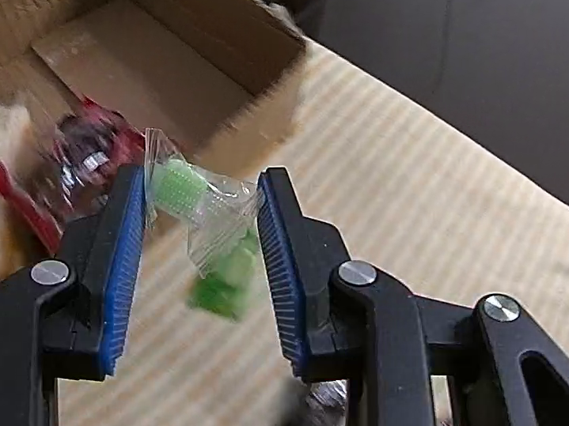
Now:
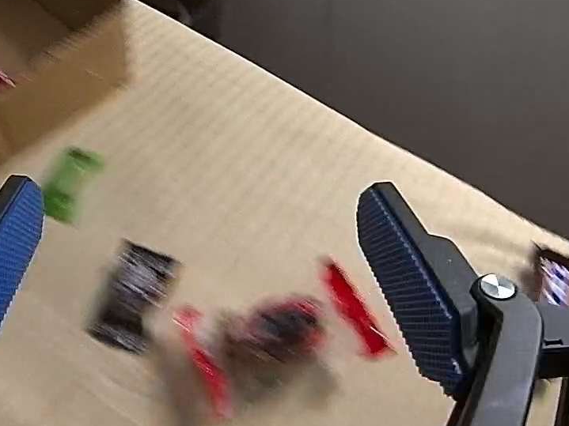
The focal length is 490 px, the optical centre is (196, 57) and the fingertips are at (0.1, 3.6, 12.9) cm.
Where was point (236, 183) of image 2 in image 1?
[416, 256]
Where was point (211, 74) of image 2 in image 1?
[381, 122]
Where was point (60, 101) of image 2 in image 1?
[224, 170]
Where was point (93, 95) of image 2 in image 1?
[255, 154]
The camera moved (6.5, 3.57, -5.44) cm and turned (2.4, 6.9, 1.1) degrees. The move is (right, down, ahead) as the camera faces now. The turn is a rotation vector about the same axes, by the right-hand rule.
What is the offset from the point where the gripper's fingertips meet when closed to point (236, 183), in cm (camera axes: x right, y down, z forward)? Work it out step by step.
Match in image 1: (416, 256)
Lens distortion: too large to triangulate
Depth ≈ 26.5 cm
Right of the camera ≈ 2.2 cm
Down from the camera ≈ 7.0 cm
Offset = (right, down, depth) − fingertips = (2.2, 7.0, 26.5) − (0.1, 3.6, 12.9) = (2.1, 3.4, 13.6) cm
Between the fingers? no
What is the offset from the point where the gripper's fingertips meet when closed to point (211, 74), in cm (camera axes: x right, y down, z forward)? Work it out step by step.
Match in image 1: (381, 122)
Lens distortion: too large to triangulate
Depth ≈ 32.5 cm
Right of the camera = (x − centre x) × depth / focal length = (211 − 196) × 32.5 / 490 = 1.0 cm
Down from the camera = (y − centre y) × depth / focal length = (74 − 57) × 32.5 / 490 = 1.1 cm
Offset = (right, down, depth) − fingertips = (1.0, 1.1, 32.5) − (0.1, 3.6, 12.9) = (0.9, -2.5, 19.6) cm
Between the fingers? no
